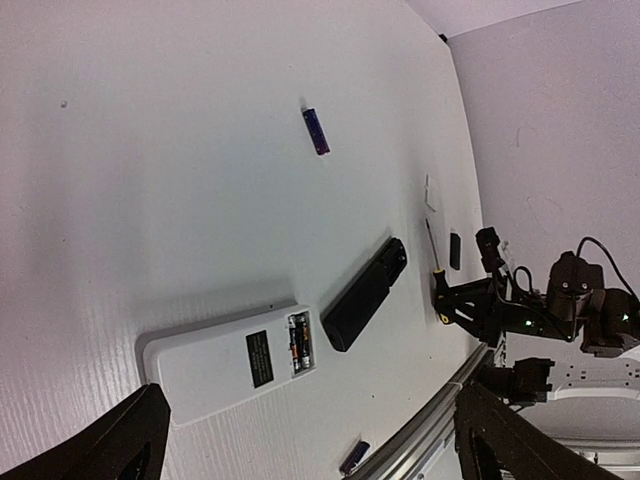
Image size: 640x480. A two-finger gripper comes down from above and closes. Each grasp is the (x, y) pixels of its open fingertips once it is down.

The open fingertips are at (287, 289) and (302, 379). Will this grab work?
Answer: No

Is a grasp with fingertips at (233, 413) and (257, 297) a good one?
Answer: Yes

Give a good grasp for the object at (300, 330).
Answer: [[228, 303], [246, 406]]

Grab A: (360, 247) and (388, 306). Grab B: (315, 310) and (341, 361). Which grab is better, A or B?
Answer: A

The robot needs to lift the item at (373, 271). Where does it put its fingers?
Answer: [[351, 260], [376, 322]]

